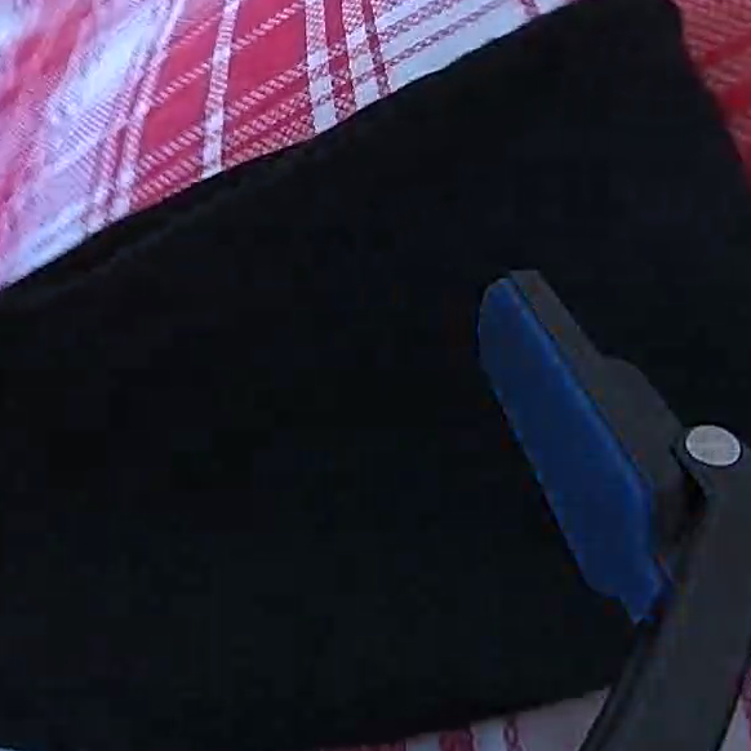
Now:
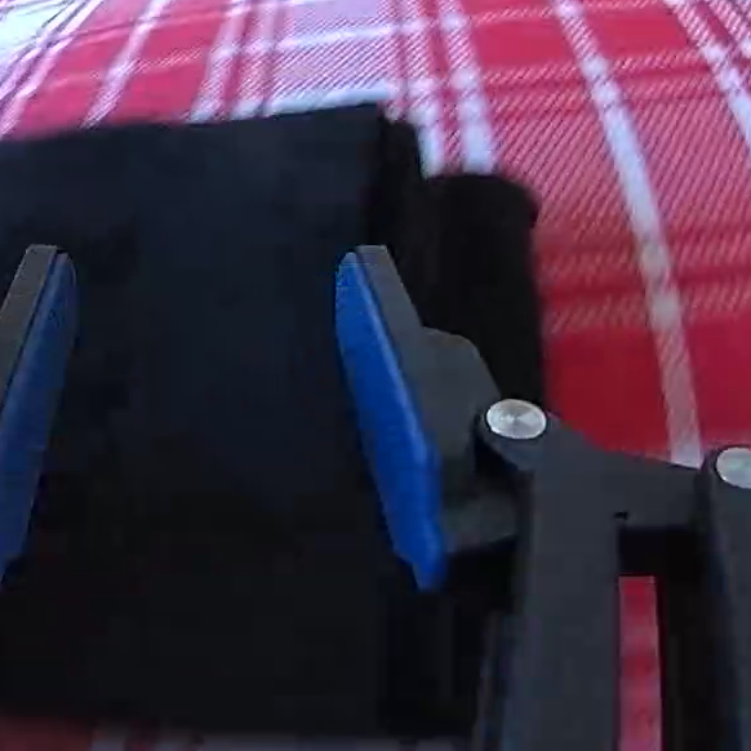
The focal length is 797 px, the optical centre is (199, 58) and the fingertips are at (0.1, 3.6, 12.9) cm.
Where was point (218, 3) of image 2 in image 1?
out of view
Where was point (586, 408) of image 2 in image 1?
out of view
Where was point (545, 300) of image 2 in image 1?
[730, 103]
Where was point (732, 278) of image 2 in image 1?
out of view
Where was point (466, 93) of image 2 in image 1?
out of view
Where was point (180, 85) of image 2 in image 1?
[284, 45]
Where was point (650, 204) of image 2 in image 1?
out of view
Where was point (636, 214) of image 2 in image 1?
out of view
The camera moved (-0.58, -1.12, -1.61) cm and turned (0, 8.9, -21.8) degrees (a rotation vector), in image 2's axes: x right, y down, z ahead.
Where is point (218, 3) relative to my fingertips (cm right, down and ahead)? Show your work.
Match in image 1: out of view, so can't triangulate
Depth ≈ 35.3 cm
Right of the camera = (x - centre x) * depth / focal length = (218 - 199) * 35.3 / 797 = 0.8 cm
Down from the camera = (y - centre y) * depth / focal length = (3 - 58) * 35.3 / 797 = -2.4 cm
From the fingertips = (right, down, depth) - fingertips = (0.8, -2.4, 35.3) - (0.1, 3.6, 12.9) = (0.7, -6.0, 22.4) cm
If I closed now, would that point be between the fingertips? no
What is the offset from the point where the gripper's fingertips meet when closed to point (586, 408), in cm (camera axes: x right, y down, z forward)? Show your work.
Match in image 1: out of view, so can't triangulate
Depth ≈ 15.3 cm
Right of the camera ≈ 8.8 cm
Down from the camera ≈ 8.0 cm
From the fingertips = (right, down, depth) - fingertips = (8.8, 8.0, 15.3) - (0.1, 3.6, 12.9) = (8.7, 4.4, 2.4) cm
If I closed now, would that point be between the fingertips? no
